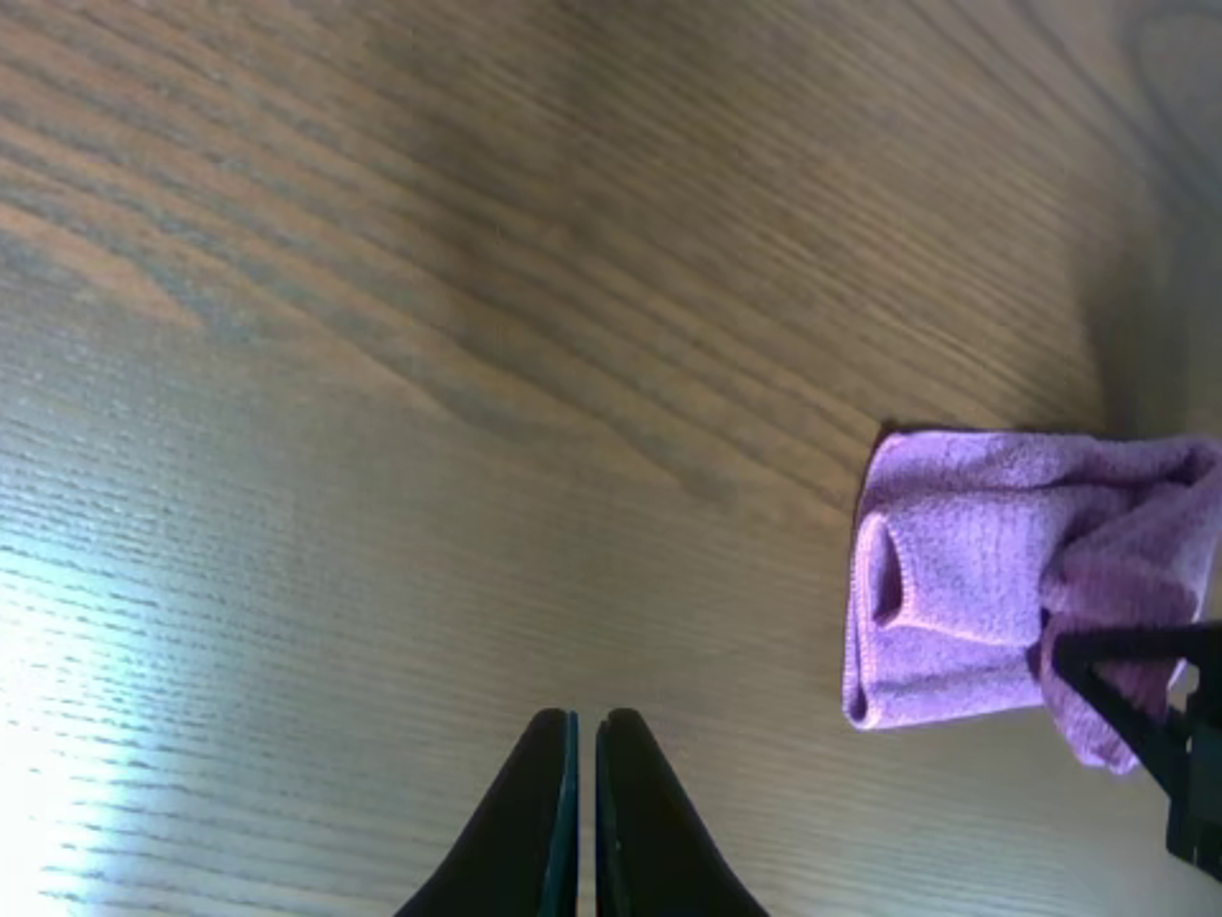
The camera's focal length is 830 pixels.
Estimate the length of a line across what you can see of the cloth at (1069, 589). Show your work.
True size ≈ 12.3 cm
Opposite edges: (854, 552), (1200, 613)
Size in the image = √((1200 − 854)² + (613 − 552)²) = 351 px
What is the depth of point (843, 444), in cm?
31.6
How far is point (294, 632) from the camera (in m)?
0.252
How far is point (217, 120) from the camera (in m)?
0.228
